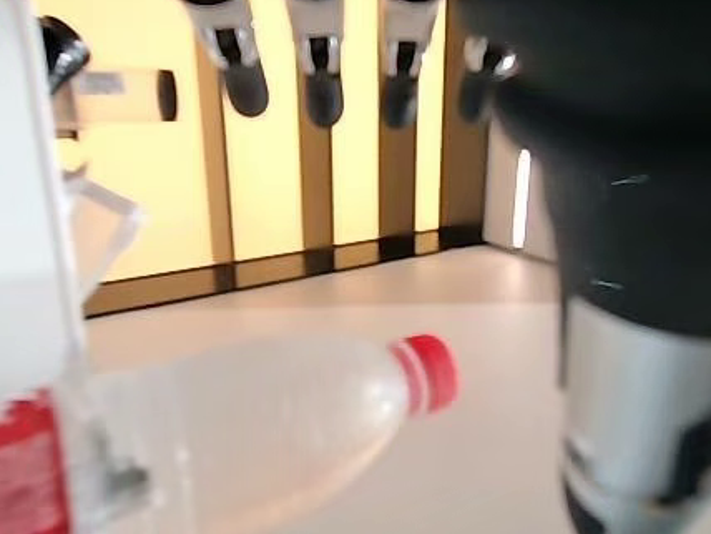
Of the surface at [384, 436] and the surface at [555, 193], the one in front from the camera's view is the surface at [555, 193].
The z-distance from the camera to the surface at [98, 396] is 12.0 cm.
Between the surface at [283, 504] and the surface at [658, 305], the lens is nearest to the surface at [658, 305].
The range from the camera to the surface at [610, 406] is 8.1 cm.
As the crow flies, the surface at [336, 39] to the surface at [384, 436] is 13.8 cm.
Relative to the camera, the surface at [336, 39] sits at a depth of 18.7 cm.
